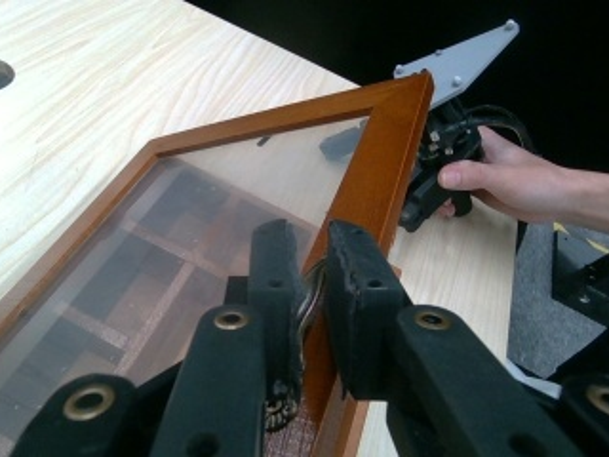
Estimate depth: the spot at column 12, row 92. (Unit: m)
0.343

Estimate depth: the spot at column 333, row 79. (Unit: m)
0.498

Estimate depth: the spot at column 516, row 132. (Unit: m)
0.342

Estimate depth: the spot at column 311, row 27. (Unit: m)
0.546

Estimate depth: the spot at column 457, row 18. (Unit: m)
0.513

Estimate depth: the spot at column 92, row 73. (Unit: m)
0.385

